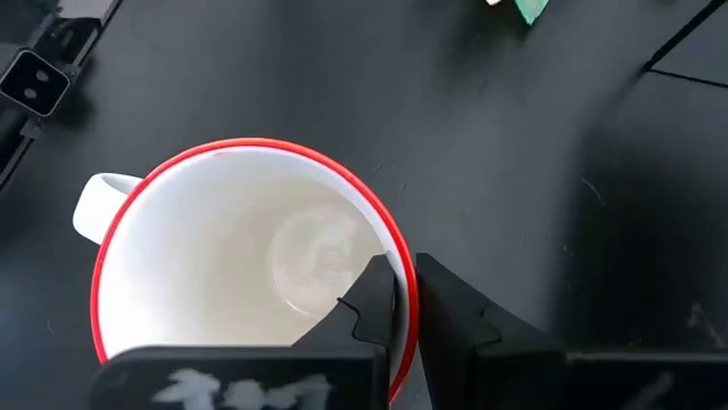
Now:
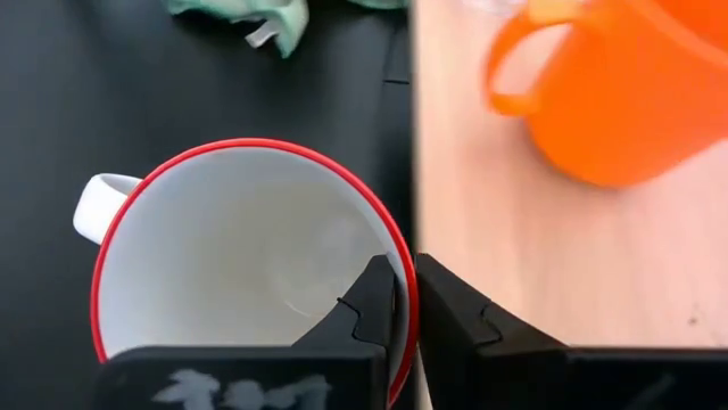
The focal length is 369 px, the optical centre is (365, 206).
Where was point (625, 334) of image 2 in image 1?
out of view
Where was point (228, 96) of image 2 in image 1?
[452, 58]
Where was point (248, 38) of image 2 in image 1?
out of view
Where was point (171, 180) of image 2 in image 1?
moved
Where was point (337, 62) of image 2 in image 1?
[588, 30]
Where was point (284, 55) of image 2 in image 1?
[525, 14]
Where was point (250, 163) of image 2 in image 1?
moved
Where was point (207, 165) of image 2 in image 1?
moved
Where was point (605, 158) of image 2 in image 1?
out of view
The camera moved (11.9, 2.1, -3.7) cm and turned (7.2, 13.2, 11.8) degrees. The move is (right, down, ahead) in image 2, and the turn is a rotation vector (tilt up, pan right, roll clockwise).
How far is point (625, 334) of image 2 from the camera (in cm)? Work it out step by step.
Same point in image 1: out of view, so can't triangulate
Depth by eye ≈ 16.9 cm
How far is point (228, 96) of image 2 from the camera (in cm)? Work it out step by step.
Same point in image 1: (452, 58)
Lens distortion: small
Without the rotation = (452, 58) rotated by (-7.2, -13.2, -11.8) degrees = (339, 106)
Disparity in x = 339 - 228 = 111 px
Pixels from centre = 339 - 365 = -26 px
Depth = (focal length * move right - pixels from centre * move ahead) / disparity = (369 * 11.9 - (-26) * (-3.7)) / 111 = (4391.1 - 96.2) / 111 = 4294.9 / 111 = 38.7 cm
